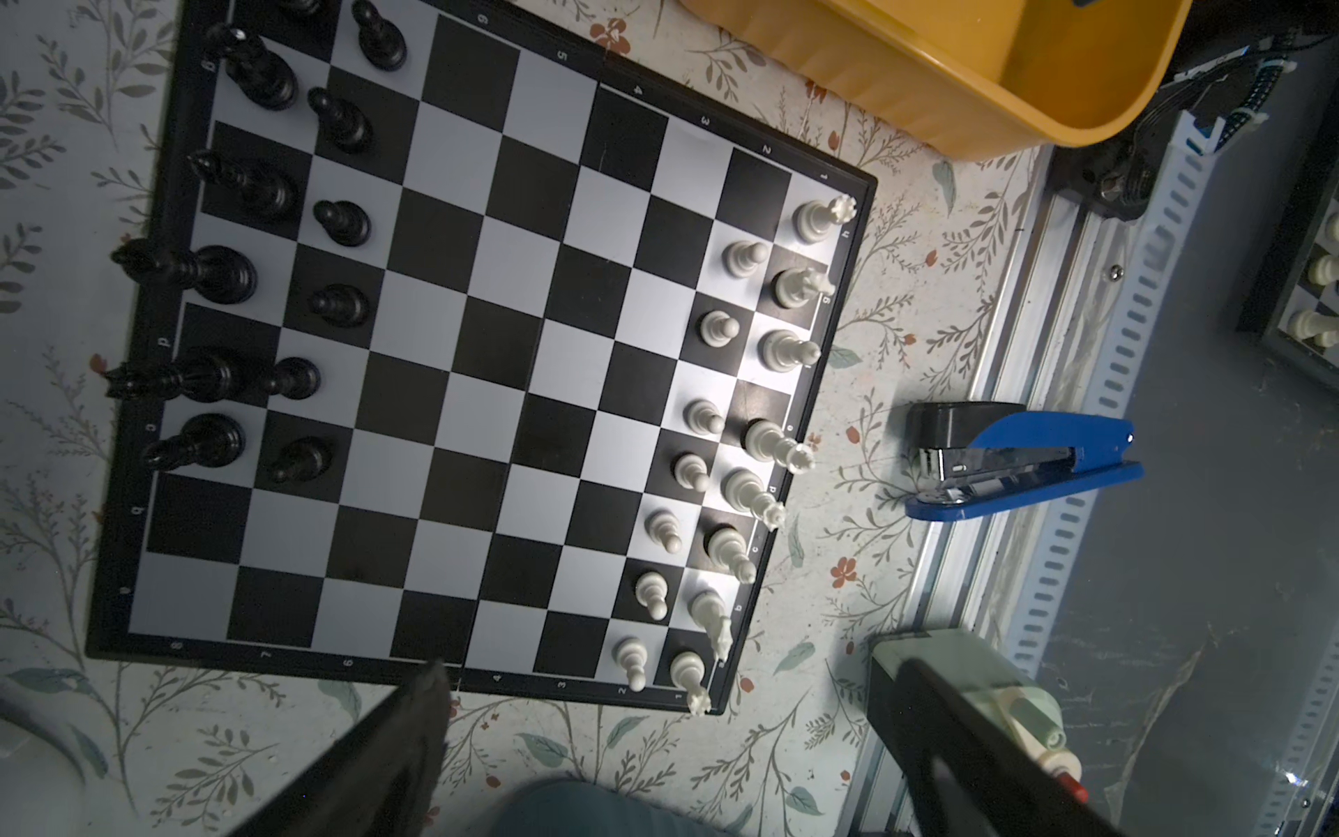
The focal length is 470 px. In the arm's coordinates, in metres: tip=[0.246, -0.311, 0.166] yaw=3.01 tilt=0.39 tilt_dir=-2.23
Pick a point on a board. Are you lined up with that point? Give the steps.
Board: at (506, 361)
Going straight down, the gripper lands at: (606, 491)
Offset right in the image ≈ -0.043 m
Offset up in the image ≈ 0.059 m
Image right, in the arm's axes = (cos(yaw), sin(yaw)) = (cos(3.01), sin(3.01)) = (-0.991, 0.131)
Image up, in the arm's axes = (-sin(yaw), cos(yaw)) = (-0.131, -0.991)
Move = offset right · image right + offset up · image up = -0.043 · (-0.991, 0.131) + 0.059 · (-0.131, -0.991) = (0.035, -0.064) m
Goal = tip + move = (0.246, -0.311) + (0.035, -0.064) = (0.281, -0.375) m
Distance to move = √(0.035² + (-0.064)²) = 0.073 m
Lined up (within 0.02 m)? 0.073 ≥ 0.02, so no
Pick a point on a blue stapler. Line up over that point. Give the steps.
Blue stapler: at (1015, 464)
Going straight down, the gripper lands at: (606, 491)
Offset right in the image ≈ 0.238 m
Offset up in the image ≈ 0.001 m
Image right, in the arm's axes = (cos(yaw), sin(yaw)) = (cos(3.01), sin(3.01)) = (-0.991, 0.131)
Image up, in the arm's axes = (-sin(yaw), cos(yaw)) = (-0.131, -0.991)
Move = offset right · image right + offset up · image up = 0.238 · (-0.991, 0.131) + 0.001 · (-0.131, -0.991) = (-0.236, 0.030) m
Goal = tip + move = (0.246, -0.311) + (-0.236, 0.030) = (0.010, -0.281) m
Distance to move = √((-0.236)² + 0.030²) = 0.238 m
Lined up to begin with (within 0.02 m)? 0.238 ≥ 0.02, so no
